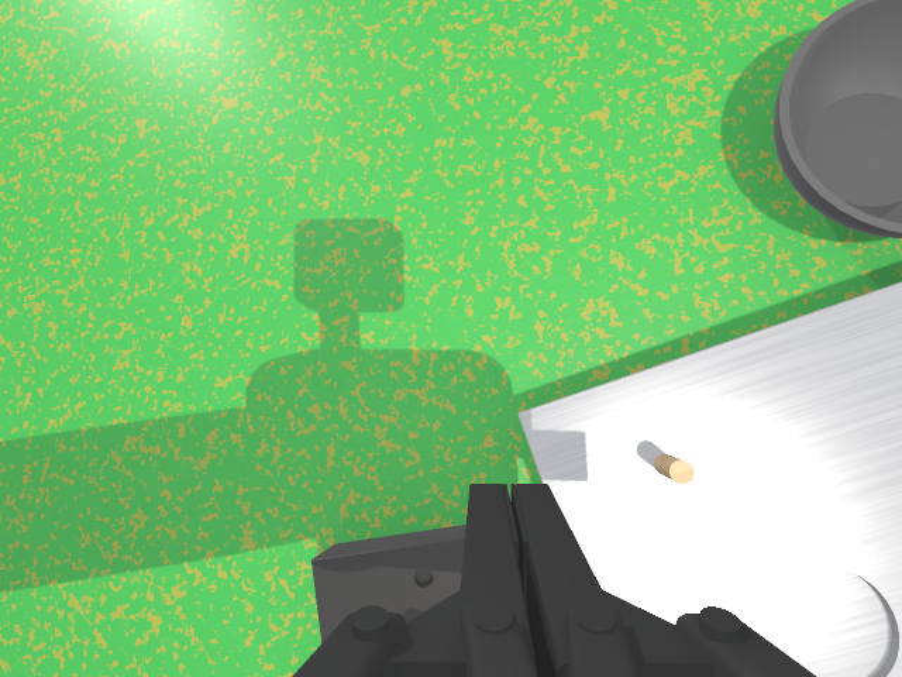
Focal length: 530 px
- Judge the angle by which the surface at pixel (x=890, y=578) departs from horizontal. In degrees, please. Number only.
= 0
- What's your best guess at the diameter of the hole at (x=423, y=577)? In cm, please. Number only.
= 0.7
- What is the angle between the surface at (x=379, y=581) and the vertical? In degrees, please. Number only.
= 90
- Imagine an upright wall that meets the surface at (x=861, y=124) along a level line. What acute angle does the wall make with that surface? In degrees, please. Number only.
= 90
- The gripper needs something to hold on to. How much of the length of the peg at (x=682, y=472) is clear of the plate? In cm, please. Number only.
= 2.2
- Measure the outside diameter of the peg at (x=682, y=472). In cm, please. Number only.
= 0.7
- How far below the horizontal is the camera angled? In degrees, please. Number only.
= 78
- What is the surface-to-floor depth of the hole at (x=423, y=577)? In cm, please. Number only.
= 0.4
